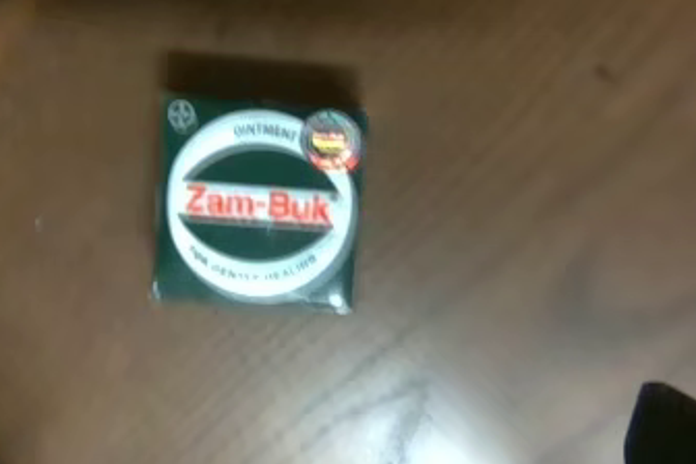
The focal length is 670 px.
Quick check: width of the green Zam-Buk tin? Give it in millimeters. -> 59
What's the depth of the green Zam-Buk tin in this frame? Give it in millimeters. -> 200
